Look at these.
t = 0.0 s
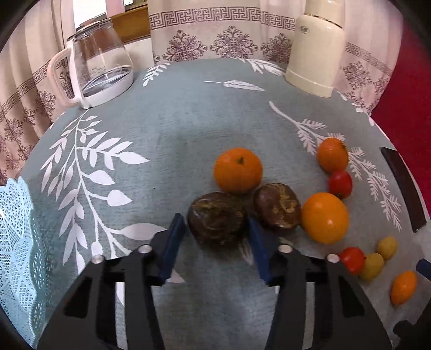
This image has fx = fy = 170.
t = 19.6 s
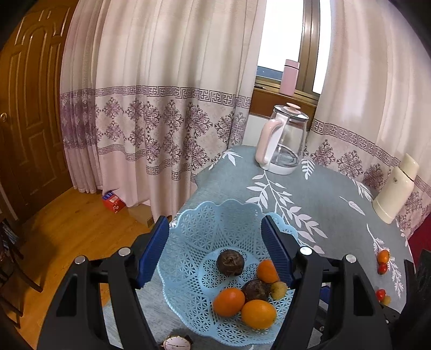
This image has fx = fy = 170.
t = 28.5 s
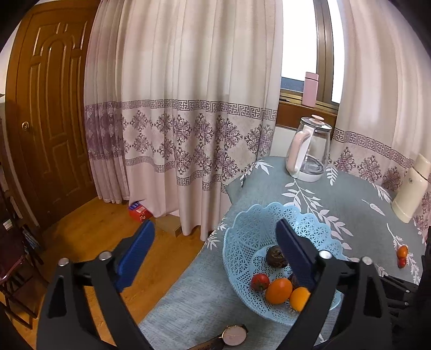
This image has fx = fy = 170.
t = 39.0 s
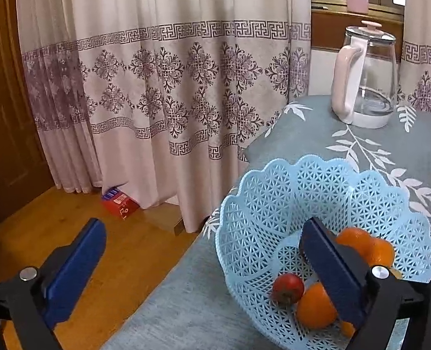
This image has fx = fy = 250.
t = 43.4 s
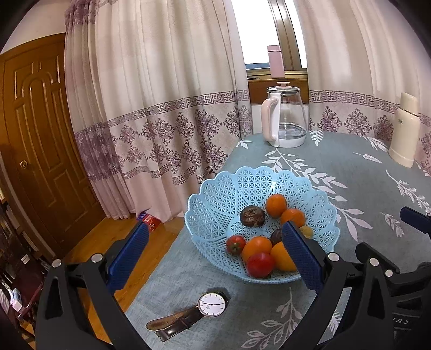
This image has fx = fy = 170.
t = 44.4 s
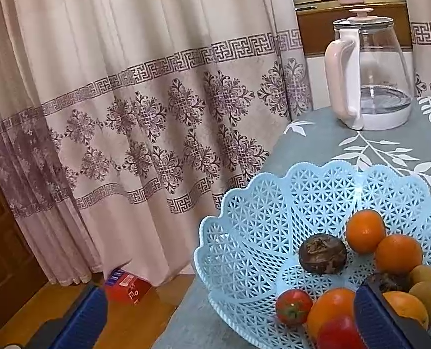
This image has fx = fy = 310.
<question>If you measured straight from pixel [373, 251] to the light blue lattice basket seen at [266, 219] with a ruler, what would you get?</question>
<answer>10.1 centimetres</answer>
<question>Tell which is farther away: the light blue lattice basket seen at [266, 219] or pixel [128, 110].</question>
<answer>pixel [128, 110]</answer>
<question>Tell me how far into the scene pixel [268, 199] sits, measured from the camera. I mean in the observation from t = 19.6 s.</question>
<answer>37.0 centimetres</answer>
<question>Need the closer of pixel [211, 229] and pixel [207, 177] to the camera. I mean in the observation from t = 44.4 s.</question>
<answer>pixel [211, 229]</answer>
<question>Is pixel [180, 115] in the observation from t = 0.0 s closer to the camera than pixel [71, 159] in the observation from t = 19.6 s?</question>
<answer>yes</answer>
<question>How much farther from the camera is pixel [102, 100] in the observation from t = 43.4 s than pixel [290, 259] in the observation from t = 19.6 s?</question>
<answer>89.6 centimetres</answer>
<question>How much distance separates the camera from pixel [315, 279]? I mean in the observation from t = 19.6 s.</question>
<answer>5.2 centimetres</answer>
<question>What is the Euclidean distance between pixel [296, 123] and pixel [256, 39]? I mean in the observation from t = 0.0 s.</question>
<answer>37.6 centimetres</answer>
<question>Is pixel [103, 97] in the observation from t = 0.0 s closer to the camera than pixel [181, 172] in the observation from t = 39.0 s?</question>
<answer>yes</answer>
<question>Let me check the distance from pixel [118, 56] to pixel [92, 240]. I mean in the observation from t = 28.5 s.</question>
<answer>141.0 centimetres</answer>
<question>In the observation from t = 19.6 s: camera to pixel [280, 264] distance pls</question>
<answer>7.6 centimetres</answer>
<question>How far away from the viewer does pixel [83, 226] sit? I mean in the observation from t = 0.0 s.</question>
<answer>11.8 centimetres</answer>
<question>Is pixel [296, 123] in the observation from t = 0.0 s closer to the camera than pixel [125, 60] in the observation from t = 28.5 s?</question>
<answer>yes</answer>
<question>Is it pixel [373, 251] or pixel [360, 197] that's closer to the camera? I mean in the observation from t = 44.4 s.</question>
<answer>pixel [373, 251]</answer>
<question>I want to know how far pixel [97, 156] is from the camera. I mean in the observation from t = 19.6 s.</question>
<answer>106.7 centimetres</answer>
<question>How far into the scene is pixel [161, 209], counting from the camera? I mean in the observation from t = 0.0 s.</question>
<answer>13.2 centimetres</answer>
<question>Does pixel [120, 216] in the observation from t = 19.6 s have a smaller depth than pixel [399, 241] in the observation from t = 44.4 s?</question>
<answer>no</answer>
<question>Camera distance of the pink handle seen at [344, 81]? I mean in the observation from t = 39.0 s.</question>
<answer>37.5 centimetres</answer>
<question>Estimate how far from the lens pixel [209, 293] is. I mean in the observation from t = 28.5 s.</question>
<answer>19.5 centimetres</answer>
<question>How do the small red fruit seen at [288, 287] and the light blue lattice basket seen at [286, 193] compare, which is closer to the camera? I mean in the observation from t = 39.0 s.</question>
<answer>the small red fruit</answer>
